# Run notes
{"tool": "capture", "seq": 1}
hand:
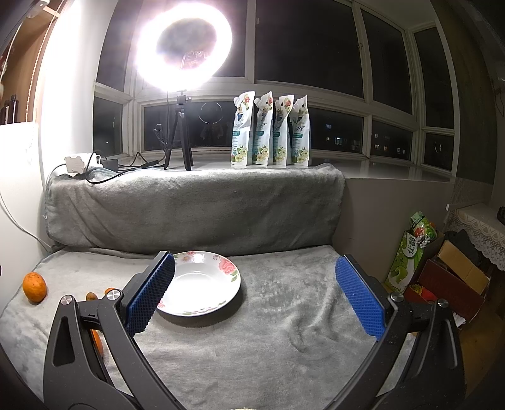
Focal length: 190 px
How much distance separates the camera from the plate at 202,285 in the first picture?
Seen from the camera, the plate at 202,285 in the first picture lies at a depth of 0.334 m.
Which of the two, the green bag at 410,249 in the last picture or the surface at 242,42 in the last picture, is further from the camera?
Between the green bag at 410,249 in the last picture and the surface at 242,42 in the last picture, the one lying at greater depth is the surface at 242,42 in the last picture.
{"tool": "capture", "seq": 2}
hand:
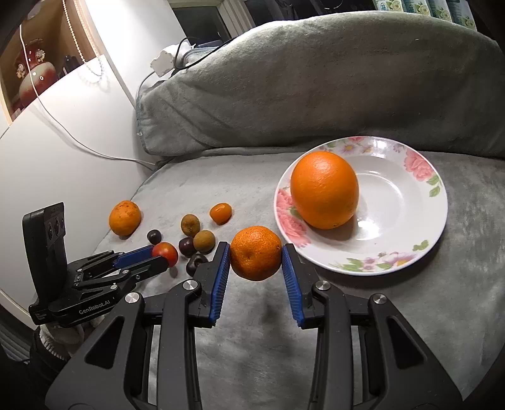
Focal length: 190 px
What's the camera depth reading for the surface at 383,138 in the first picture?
The surface at 383,138 in the first picture appears at a camera distance of 1.256 m.
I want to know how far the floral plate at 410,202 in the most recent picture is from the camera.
Seen from the camera, the floral plate at 410,202 in the most recent picture lies at a depth of 0.146 m.
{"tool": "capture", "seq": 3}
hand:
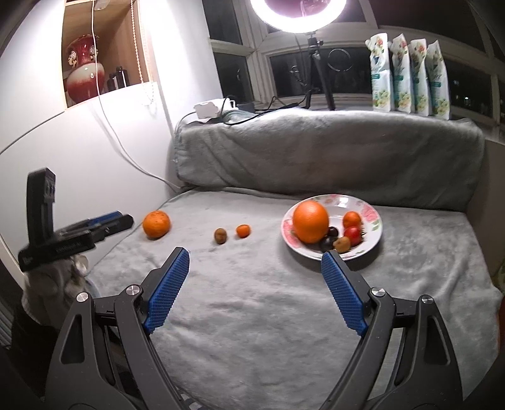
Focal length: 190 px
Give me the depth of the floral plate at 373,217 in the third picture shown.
The floral plate at 373,217 in the third picture shown appears at a camera distance of 0.299 m.
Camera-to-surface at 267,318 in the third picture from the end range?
Seen from the camera, the surface at 267,318 in the third picture from the end lies at a depth of 0.267 m.
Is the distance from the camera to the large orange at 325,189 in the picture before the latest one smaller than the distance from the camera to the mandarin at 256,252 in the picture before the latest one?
No
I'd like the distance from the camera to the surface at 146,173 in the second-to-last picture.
From the lens, the surface at 146,173 in the second-to-last picture is about 0.471 m away.
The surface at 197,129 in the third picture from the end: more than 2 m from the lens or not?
No
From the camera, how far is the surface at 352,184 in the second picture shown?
The camera sees the surface at 352,184 in the second picture shown at a depth of 0.144 m.
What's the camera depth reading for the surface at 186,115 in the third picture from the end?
The distance from the camera to the surface at 186,115 in the third picture from the end is 0.459 m.
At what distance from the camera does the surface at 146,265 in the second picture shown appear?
The distance between the camera and the surface at 146,265 in the second picture shown comes out to 0.166 m.
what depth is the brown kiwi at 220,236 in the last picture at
The brown kiwi at 220,236 in the last picture appears at a camera distance of 0.367 m.
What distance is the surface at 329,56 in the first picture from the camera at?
The z-distance from the camera to the surface at 329,56 in the first picture is 1.025 m.
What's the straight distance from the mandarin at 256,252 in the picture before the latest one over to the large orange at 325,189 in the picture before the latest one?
The vector from the mandarin at 256,252 in the picture before the latest one to the large orange at 325,189 in the picture before the latest one has a length of 0.073 m.
